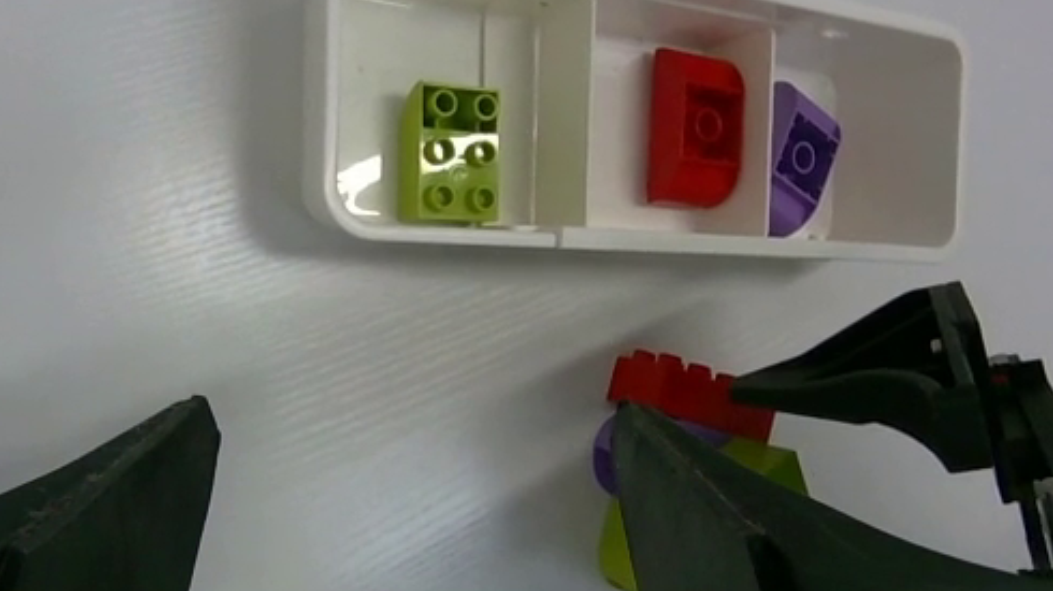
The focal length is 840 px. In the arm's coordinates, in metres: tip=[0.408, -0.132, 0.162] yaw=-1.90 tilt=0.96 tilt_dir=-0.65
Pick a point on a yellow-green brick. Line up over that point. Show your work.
Yellow-green brick: at (452, 153)
Where the gripper would land: (244, 377)
Error right in the picture ≈ 0.067 m
Error up in the picture ≈ 0.077 m
Picture right, in the arm's axes = (cos(yaw), sin(yaw)) = (cos(-1.90), sin(-1.90)) = (-0.323, -0.946)
Picture up, in the arm's axes = (-sin(yaw), cos(yaw)) = (0.946, -0.323)
Move = error right × picture right + error up × picture up = 0.067 × (-0.323, -0.946) + 0.077 × (0.946, -0.323) = (0.051, -0.088) m
Goal = tip + move = (0.408, -0.132) + (0.051, -0.088) = (0.459, -0.220) m
Distance to move = √(0.051² + (-0.088)²) = 0.102 m
Lined up to begin with (within 0.02 m)? 0.102 ≥ 0.02, so no
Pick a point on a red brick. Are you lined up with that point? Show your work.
Red brick: at (699, 125)
Where the gripper would land: (244, 377)
Error right in the picture ≈ 0.179 m
Error up in the picture ≈ 0.098 m
Picture right, in the arm's axes = (cos(yaw), sin(yaw)) = (cos(-1.90), sin(-1.90)) = (-0.323, -0.946)
Picture up, in the arm's axes = (-sin(yaw), cos(yaw)) = (0.946, -0.323)
Move = error right × picture right + error up × picture up = 0.179 × (-0.323, -0.946) + 0.098 × (0.946, -0.323) = (0.035, -0.201) m
Goal = tip + move = (0.408, -0.132) + (0.035, -0.201) = (0.443, -0.333) m
Distance to move = √(0.035² + (-0.201)²) = 0.204 m
Lined up (within 0.02 m)? 0.204 ≥ 0.02, so no
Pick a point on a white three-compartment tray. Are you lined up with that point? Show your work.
White three-compartment tray: at (645, 239)
Where the gripper would land: (244, 377)
Error right in the picture ≈ 0.122 m
Error up in the picture ≈ 0.046 m
Picture right, in the arm's axes = (cos(yaw), sin(yaw)) = (cos(-1.90), sin(-1.90)) = (-0.323, -0.946)
Picture up, in the arm's axes = (-sin(yaw), cos(yaw)) = (0.946, -0.323)
Move = error right × picture right + error up × picture up = 0.122 × (-0.323, -0.946) + 0.046 × (0.946, -0.323) = (0.004, -0.130) m
Goal = tip + move = (0.408, -0.132) + (0.004, -0.130) = (0.412, -0.262) m
Distance to move = √(0.004² + (-0.130)²) = 0.130 m
Lined up (within 0.02 m)? 0.130 ≥ 0.02, so no
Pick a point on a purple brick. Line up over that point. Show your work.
Purple brick: at (802, 153)
Where the gripper would land: (244, 377)
Error right in the picture ≈ 0.233 m
Error up in the picture ≈ 0.090 m
Picture right, in the arm's axes = (cos(yaw), sin(yaw)) = (cos(-1.90), sin(-1.90)) = (-0.323, -0.946)
Picture up, in the arm's axes = (-sin(yaw), cos(yaw)) = (0.946, -0.323)
Move = error right × picture right + error up × picture up = 0.233 × (-0.323, -0.946) + 0.090 × (0.946, -0.323) = (0.010, -0.249) m
Goal = tip + move = (0.408, -0.132) + (0.010, -0.249) = (0.418, -0.381) m
Distance to move = √(0.010² + (-0.249)²) = 0.249 m
Lined up to begin with (within 0.02 m)? 0.249 ≥ 0.02, so no
